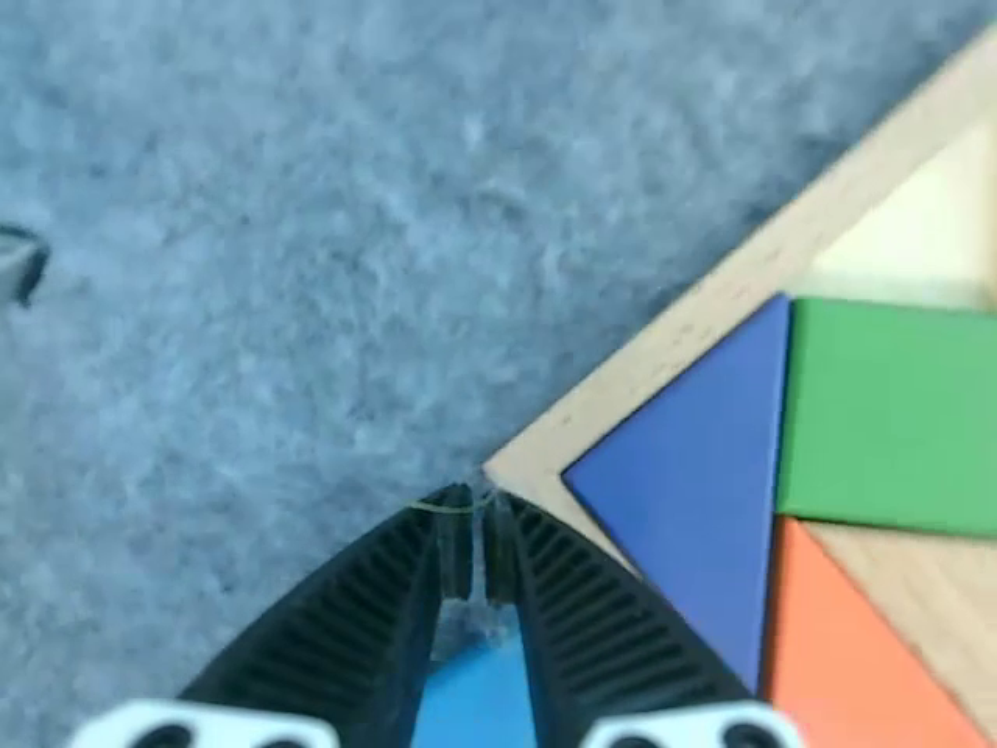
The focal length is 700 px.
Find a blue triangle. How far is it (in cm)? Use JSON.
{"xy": [694, 469], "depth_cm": 11.4}
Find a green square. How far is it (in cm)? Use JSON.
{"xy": [888, 412], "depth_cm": 11.2}
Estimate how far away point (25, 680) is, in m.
0.13
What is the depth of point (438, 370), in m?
0.12
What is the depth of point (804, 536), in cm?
11.3
